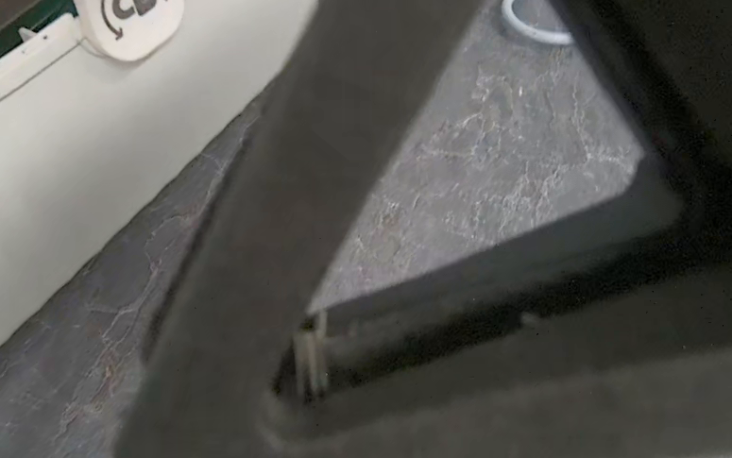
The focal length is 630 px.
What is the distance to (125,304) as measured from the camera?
1.094ft

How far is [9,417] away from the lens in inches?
11.84

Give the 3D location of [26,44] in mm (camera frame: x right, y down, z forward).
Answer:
(-133, -68, 243)

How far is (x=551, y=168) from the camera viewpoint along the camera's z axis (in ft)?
1.24

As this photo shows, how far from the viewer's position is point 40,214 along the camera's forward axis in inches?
11.53

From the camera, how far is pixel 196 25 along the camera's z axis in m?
0.32

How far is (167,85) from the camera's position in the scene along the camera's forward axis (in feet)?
1.06

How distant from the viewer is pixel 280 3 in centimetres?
38.6

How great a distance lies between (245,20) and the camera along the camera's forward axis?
0.36 meters

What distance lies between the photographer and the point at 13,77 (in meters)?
0.24
